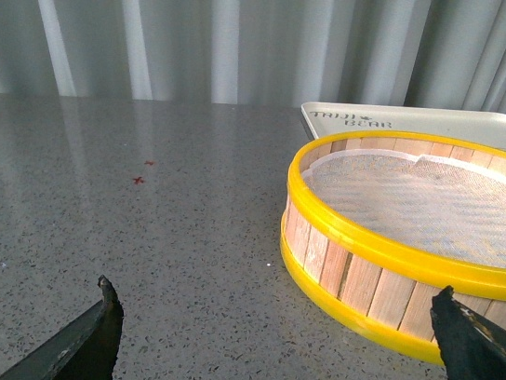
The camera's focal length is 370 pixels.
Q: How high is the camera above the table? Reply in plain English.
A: The lens's height over the table is 17.3 centimeters.
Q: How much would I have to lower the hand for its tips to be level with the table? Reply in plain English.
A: The fingertips are 10.1 centimeters off the table.
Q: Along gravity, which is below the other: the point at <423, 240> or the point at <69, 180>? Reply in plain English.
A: The one that's lower is the point at <69, 180>.
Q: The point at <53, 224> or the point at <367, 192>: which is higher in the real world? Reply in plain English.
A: The one that's higher is the point at <367, 192>.
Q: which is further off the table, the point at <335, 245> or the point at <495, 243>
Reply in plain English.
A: Of the point at <335, 245> and the point at <495, 243>, the point at <335, 245> is higher.
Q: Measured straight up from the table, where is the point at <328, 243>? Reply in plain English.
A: Relative to the table, the height of the point at <328, 243> is 4.8 centimeters.
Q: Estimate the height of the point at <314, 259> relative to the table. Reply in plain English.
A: Relative to the table, the height of the point at <314, 259> is 3.0 centimeters.
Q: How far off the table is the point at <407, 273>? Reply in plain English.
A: Relative to the table, the height of the point at <407, 273> is 5.5 centimeters.
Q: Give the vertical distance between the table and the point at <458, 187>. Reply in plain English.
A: Relative to the table, the height of the point at <458, 187> is 2.9 centimeters.
